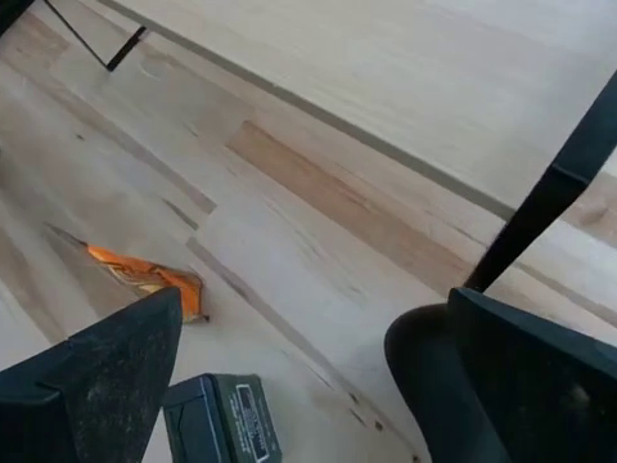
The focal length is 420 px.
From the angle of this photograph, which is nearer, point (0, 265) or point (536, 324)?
point (536, 324)

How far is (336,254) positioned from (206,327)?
0.111 m

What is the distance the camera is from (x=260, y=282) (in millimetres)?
311

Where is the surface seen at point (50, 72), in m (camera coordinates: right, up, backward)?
(-0.284, 0.175, -0.436)

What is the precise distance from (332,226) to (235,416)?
14.9 centimetres

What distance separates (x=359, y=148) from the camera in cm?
33.1

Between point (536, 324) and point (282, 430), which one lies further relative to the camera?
point (282, 430)

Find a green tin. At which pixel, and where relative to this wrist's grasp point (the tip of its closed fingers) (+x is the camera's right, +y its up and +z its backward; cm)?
(225, 414), offset (-4.5, -7.6, -10.2)

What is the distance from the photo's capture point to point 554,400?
74 millimetres

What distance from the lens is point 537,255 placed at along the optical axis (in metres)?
0.281

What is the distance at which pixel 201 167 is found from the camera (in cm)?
35.5

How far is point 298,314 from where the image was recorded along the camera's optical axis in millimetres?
297

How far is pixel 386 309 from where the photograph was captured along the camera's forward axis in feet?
0.942

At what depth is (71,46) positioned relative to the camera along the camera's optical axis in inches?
17.45

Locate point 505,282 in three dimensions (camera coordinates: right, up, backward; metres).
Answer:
(0.127, -0.033, -0.279)

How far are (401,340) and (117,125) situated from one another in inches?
12.81

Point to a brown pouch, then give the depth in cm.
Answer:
(144, 275), 26.3 cm

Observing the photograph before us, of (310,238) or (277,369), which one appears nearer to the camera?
(277,369)

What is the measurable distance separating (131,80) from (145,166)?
106 mm
